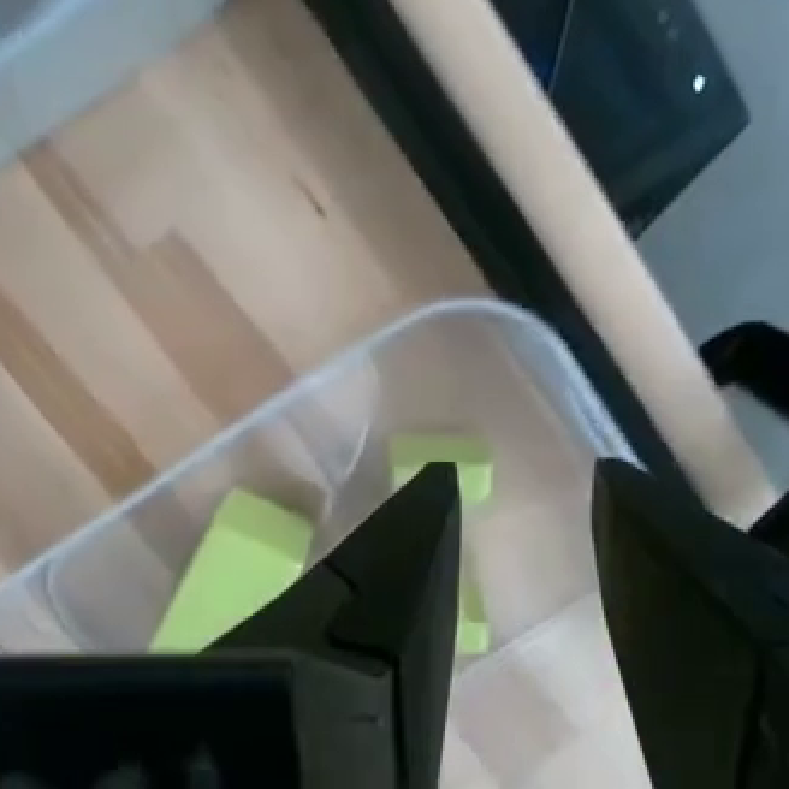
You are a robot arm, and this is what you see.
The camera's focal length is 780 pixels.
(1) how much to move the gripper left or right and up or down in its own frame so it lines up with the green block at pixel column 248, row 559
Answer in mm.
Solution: Left by 74 millimetres, then down by 81 millimetres
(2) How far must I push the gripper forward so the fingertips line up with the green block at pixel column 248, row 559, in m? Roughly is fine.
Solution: 0.10 metres
